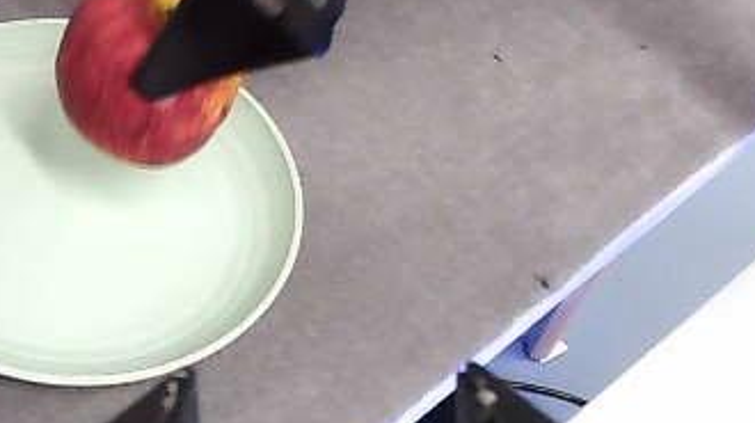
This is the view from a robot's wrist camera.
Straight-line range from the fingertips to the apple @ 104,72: 31 cm.
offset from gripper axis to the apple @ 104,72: 9 cm left / 3 cm down.
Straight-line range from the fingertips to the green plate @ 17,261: 34 cm.
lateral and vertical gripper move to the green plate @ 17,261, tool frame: 13 cm left / 11 cm down.
